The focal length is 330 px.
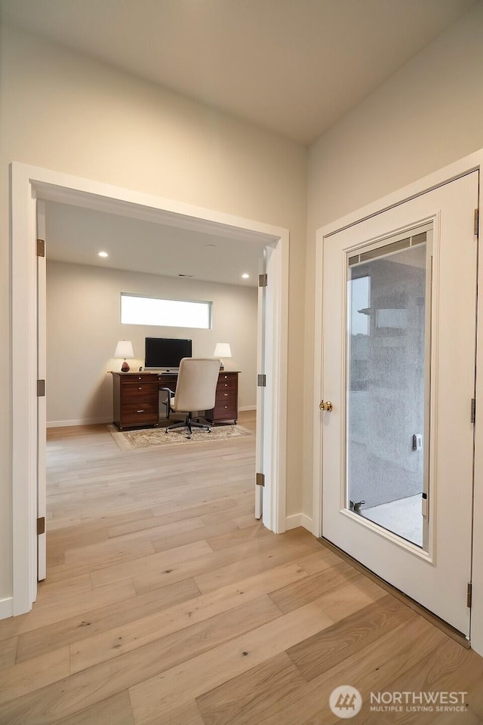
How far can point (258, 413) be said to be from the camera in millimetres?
2352

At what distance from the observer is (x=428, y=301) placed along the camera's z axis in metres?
1.52

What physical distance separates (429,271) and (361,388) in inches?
27.5

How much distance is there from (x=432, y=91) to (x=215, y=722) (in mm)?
2620

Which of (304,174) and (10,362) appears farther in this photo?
(304,174)

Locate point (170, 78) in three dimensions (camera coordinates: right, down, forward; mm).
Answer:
(-376, -1512, 1748)

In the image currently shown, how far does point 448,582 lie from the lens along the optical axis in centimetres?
141

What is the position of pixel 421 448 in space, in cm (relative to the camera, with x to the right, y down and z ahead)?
(86, 41, 156)

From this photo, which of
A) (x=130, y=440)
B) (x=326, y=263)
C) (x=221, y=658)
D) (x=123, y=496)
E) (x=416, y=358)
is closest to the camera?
(x=221, y=658)

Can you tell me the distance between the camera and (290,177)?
86.5 inches

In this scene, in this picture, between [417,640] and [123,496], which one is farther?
[123,496]

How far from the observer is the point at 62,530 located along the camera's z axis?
222 cm

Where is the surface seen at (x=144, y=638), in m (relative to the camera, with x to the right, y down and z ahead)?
(-0.40, 1.15, 1.37)

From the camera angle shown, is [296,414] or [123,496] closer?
[296,414]

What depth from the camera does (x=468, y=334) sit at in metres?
1.35

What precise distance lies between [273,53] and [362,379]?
67.4 inches

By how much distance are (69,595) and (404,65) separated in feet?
10.2

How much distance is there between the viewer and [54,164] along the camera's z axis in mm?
1530

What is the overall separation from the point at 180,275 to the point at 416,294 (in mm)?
4947

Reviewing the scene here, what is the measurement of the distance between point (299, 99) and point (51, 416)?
209 inches

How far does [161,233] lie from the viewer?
3.89m

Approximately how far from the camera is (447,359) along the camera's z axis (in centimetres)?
142

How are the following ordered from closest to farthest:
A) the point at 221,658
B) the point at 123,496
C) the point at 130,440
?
1. the point at 221,658
2. the point at 123,496
3. the point at 130,440
